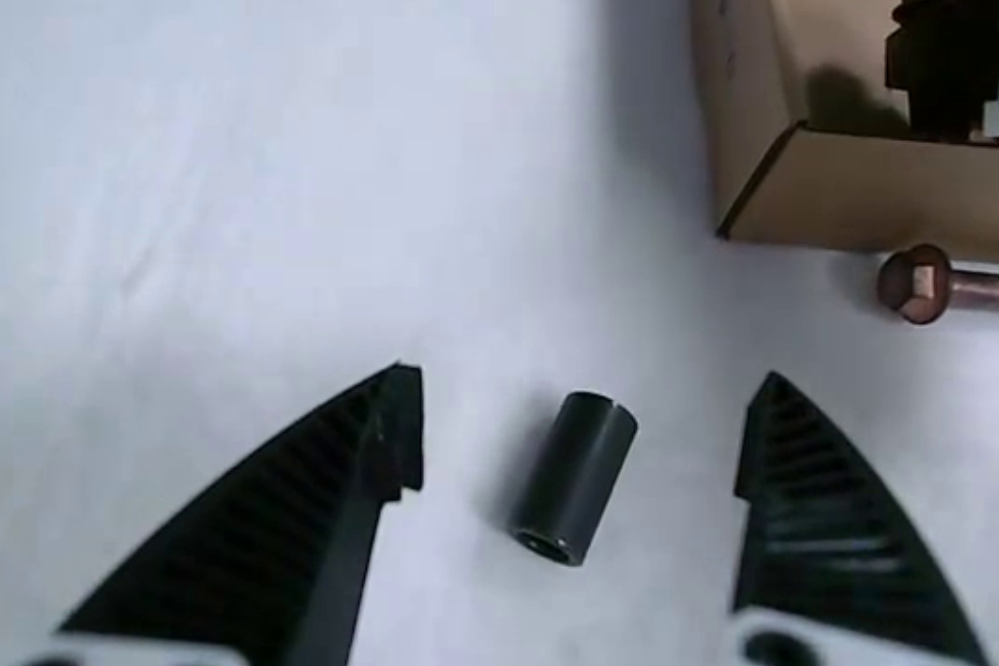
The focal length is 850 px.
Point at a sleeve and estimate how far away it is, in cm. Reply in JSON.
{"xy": [576, 475], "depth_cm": 17.9}
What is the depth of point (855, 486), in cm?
9.9
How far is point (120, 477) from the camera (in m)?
0.183
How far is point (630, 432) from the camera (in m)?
0.190
